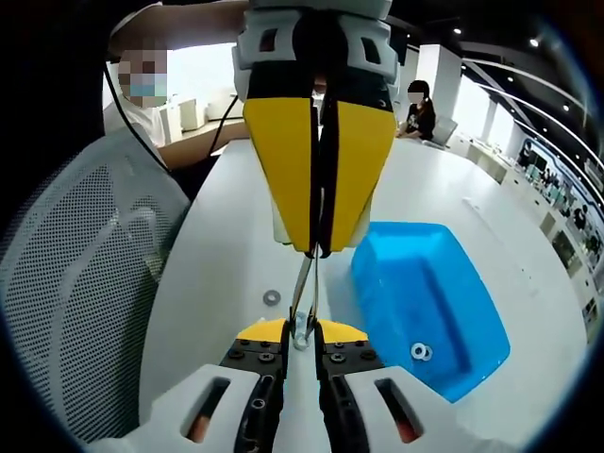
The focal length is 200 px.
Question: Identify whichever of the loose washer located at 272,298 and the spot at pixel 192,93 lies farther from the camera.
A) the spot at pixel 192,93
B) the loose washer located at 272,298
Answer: A

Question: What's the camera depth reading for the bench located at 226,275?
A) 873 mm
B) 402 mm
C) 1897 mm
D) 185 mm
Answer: D

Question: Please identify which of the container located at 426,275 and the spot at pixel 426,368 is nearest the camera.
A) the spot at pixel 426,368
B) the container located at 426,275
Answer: A

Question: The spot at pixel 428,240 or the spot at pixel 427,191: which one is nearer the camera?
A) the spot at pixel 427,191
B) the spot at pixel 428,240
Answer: B

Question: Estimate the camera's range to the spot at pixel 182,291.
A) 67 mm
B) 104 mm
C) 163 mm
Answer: C

